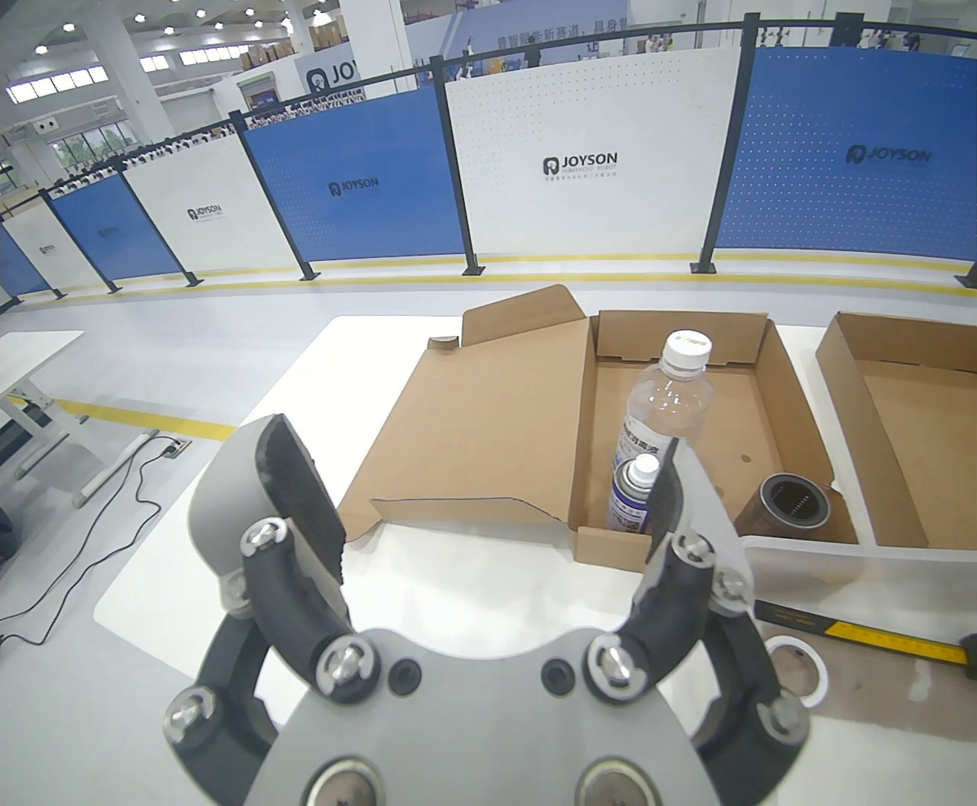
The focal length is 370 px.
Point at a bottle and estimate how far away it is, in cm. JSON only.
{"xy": [669, 398], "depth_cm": 27.3}
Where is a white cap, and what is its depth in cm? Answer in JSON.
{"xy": [687, 351], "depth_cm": 24.9}
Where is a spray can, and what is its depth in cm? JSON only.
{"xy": [632, 482], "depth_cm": 28.0}
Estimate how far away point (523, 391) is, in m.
0.442
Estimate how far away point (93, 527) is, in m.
1.441
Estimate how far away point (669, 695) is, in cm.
26.5
